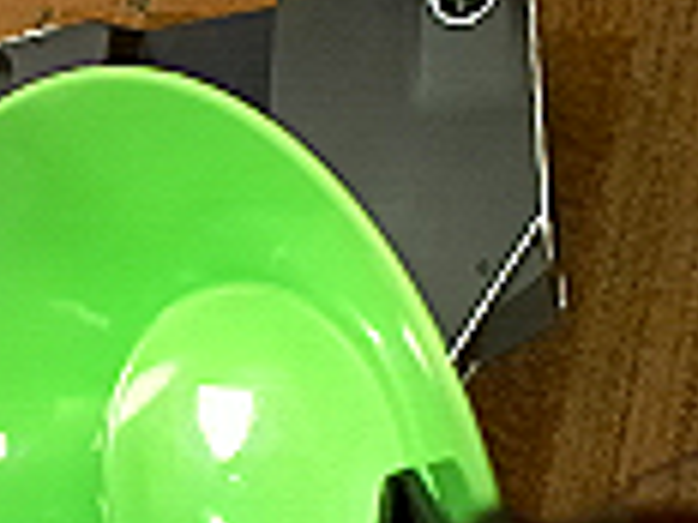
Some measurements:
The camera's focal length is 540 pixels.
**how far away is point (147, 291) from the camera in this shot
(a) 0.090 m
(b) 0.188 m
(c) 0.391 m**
b

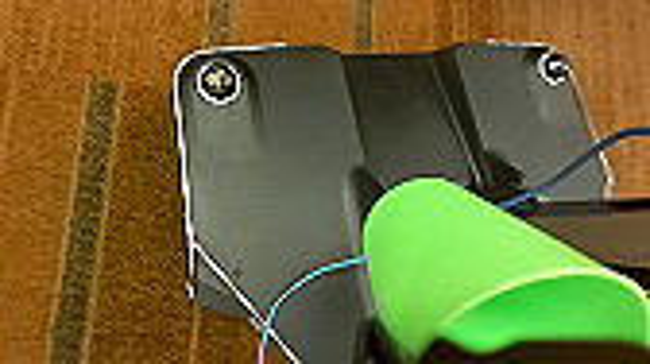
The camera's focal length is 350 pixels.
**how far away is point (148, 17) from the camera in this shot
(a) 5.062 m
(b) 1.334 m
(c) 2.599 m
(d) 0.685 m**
d

